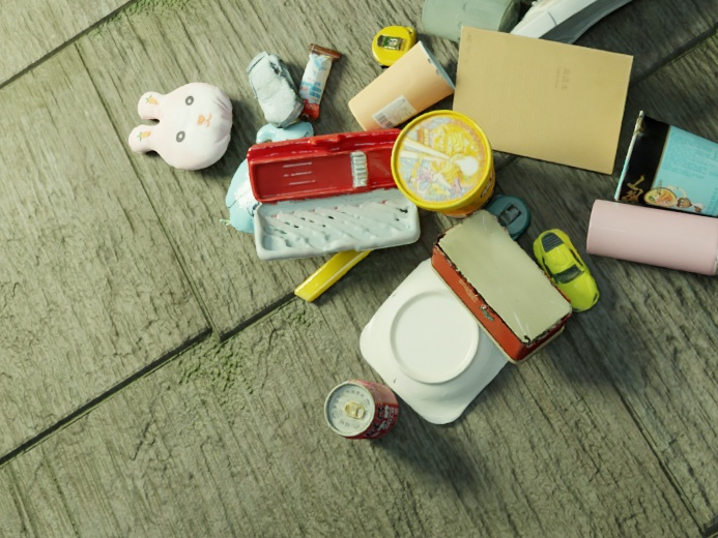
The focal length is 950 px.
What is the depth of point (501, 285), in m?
1.061
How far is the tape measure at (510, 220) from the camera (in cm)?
116.0
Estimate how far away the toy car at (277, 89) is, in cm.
125.3
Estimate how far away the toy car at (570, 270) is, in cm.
112.4
